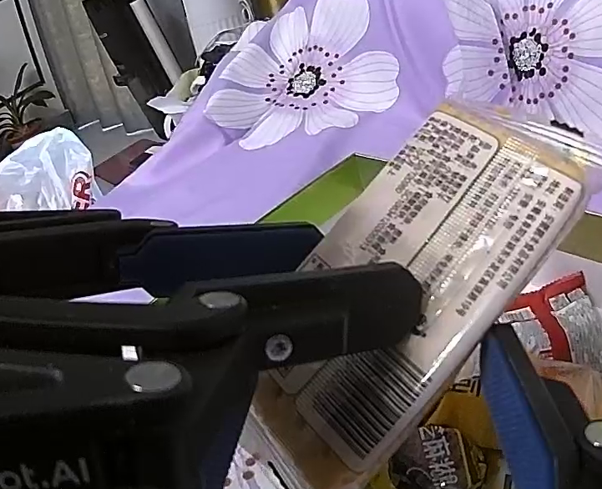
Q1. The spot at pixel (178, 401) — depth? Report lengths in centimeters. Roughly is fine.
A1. 6

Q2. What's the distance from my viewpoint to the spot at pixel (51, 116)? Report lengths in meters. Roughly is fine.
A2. 2.25

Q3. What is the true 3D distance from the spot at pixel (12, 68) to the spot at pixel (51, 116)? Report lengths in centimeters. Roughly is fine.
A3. 32

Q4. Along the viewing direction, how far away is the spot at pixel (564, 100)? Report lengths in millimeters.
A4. 429

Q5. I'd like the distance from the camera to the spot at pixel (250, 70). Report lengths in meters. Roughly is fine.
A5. 0.64

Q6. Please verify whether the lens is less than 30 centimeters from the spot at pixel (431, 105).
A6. No

